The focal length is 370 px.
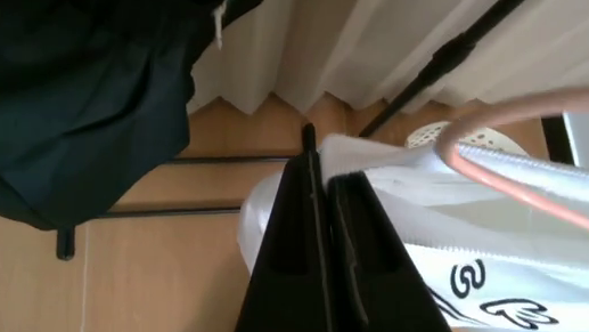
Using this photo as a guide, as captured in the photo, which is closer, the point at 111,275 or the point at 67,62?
the point at 67,62

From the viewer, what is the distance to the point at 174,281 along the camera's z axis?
1083 millimetres

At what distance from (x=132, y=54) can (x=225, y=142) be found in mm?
1000

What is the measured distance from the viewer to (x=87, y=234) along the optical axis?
3.577ft

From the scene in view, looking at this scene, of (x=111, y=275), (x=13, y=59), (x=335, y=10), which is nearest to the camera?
(x=13, y=59)

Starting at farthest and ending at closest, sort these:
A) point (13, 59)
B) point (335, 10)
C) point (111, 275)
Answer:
1. point (111, 275)
2. point (335, 10)
3. point (13, 59)

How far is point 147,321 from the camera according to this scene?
1.03 metres

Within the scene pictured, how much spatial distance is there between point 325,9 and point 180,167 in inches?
26.58

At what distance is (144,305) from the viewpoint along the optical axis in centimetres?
104.7

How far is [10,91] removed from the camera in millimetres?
198

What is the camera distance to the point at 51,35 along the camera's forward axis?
20.4 centimetres

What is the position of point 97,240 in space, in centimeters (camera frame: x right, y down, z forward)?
(-59.3, 22.3, 109.0)

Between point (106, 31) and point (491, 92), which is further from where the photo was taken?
point (491, 92)

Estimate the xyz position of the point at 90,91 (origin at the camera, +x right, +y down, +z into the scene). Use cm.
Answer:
(-12.4, -4.5, 22.3)

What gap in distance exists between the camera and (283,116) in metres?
1.29

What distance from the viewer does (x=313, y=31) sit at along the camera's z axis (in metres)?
0.85

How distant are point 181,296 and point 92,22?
1.00 metres

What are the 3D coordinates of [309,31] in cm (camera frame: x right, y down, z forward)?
(3.3, -30.9, 85.5)

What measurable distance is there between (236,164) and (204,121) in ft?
0.61

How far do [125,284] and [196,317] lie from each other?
0.23m

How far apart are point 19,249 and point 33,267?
7.0 cm

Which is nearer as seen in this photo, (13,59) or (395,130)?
(13,59)

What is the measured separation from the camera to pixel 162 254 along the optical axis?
1.10 meters
